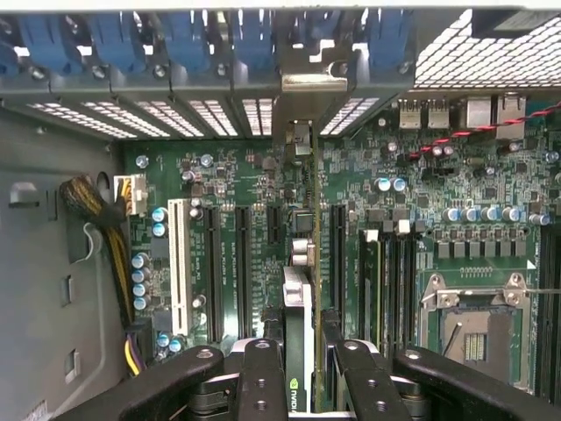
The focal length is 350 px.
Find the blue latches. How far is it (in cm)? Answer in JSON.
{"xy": [175, 35], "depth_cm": 9.9}
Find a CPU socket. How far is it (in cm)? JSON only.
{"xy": [473, 324], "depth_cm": 23.3}
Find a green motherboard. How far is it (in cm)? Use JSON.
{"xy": [437, 174], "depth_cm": 21.5}
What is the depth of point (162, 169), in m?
0.224
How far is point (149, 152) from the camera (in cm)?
22.3
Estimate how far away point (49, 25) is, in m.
0.097
